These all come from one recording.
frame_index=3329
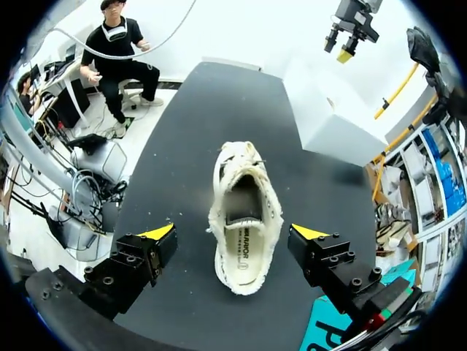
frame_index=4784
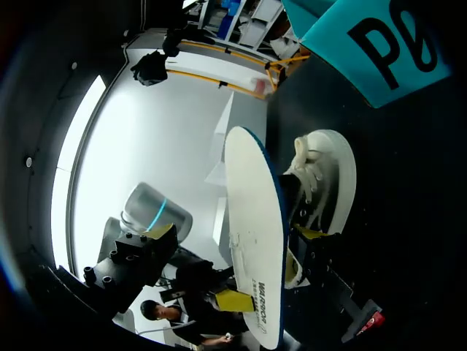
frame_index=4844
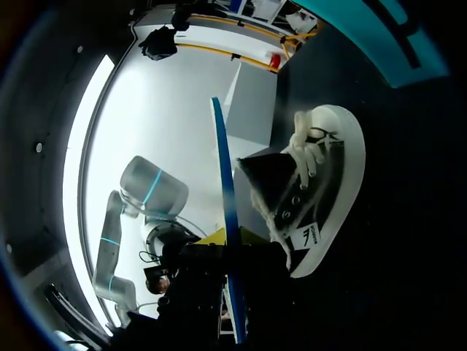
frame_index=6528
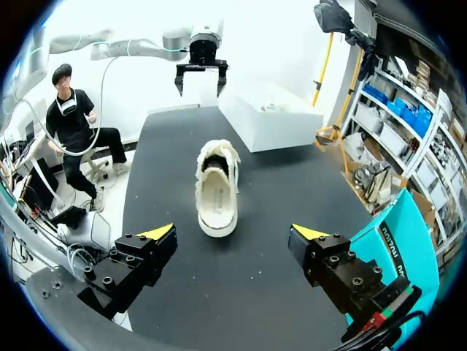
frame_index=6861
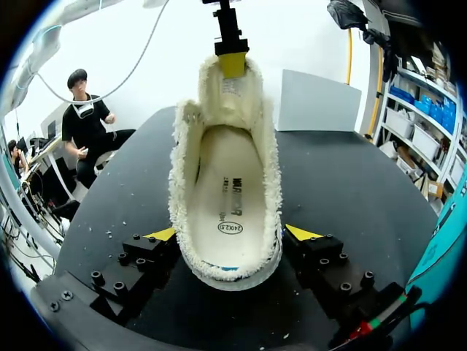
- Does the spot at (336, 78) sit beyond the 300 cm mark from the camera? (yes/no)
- No.
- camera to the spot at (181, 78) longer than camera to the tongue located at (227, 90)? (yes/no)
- Yes.
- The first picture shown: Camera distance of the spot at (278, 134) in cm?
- 38.6 cm.
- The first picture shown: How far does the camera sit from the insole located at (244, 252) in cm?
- 22.8 cm.
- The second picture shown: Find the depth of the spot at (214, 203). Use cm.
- 169.0 cm.
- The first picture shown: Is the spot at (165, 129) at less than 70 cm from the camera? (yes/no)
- Yes.
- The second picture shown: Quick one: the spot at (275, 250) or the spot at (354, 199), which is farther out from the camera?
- The spot at (354, 199).
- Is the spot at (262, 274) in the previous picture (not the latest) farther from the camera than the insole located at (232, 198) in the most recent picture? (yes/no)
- Yes.
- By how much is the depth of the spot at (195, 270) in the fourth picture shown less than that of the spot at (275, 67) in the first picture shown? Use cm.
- 95.7 cm.
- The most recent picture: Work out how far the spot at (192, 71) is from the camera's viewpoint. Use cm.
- 107.3 cm.
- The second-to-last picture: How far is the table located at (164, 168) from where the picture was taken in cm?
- 40.0 cm.
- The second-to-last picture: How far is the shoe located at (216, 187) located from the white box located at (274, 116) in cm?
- 26.2 cm.
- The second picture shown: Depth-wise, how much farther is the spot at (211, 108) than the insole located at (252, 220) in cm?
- 170.3 cm.
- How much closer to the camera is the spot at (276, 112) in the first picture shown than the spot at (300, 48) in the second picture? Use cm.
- 96.3 cm.
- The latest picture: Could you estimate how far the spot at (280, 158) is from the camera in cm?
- 23.7 cm.
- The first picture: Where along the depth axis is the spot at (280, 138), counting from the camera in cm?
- 38.1 cm.
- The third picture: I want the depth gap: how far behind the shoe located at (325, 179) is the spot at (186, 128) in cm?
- 144.9 cm.
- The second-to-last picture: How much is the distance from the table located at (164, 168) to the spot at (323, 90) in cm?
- 225.0 cm.
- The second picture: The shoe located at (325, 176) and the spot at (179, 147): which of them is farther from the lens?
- The spot at (179, 147).
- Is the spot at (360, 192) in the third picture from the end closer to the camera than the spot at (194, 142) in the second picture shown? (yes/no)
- Yes.
